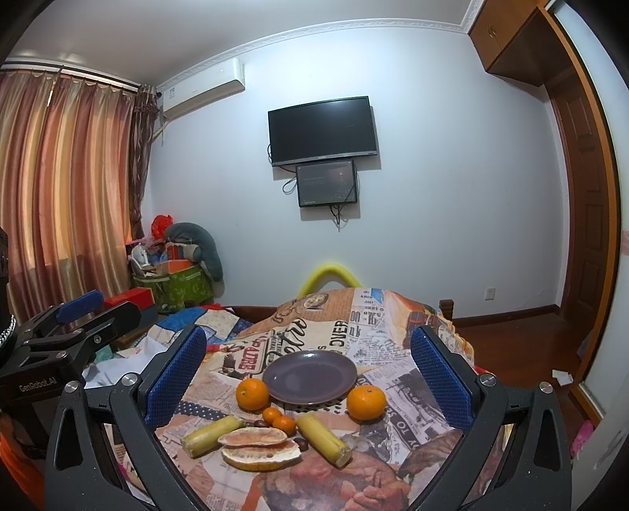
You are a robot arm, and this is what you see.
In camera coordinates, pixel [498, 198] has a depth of 1.3m.
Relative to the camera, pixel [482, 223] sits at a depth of 1.4m.
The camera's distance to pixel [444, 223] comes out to 1.5m.
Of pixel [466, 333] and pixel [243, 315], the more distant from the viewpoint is pixel [466, 333].
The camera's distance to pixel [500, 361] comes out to 1.1m.
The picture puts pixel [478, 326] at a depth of 1.5m.
